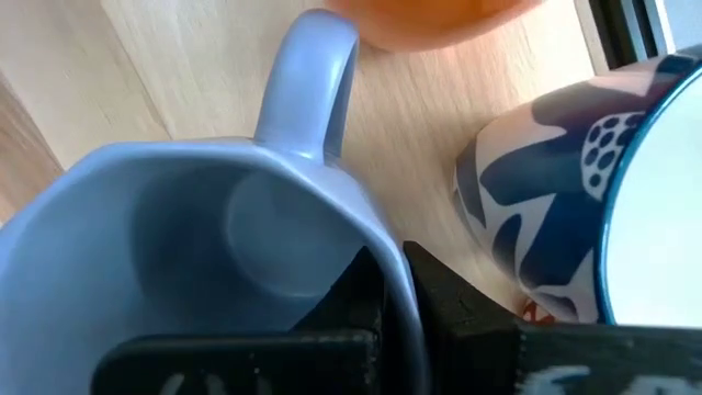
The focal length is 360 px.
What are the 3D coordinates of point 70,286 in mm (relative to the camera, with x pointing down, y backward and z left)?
(21, -86, 70)

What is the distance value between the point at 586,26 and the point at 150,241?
216 mm

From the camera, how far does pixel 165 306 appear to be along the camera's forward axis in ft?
0.368

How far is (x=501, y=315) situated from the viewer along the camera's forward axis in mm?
64

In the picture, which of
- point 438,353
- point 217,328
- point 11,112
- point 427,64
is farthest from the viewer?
point 11,112

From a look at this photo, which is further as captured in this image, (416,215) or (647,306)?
(416,215)

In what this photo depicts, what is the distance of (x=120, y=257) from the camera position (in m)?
0.099

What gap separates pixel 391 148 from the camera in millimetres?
168

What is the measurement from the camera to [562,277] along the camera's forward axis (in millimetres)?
79

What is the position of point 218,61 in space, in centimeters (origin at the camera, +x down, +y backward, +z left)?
(-6.0, -15.5, 6.1)

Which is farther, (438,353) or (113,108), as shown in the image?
(113,108)

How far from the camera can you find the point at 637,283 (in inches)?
2.75

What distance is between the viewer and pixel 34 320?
0.078 m

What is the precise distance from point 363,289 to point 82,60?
0.209 metres

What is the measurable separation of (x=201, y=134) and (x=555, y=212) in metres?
0.143

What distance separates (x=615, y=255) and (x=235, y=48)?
155 millimetres

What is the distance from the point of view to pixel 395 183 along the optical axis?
0.171m
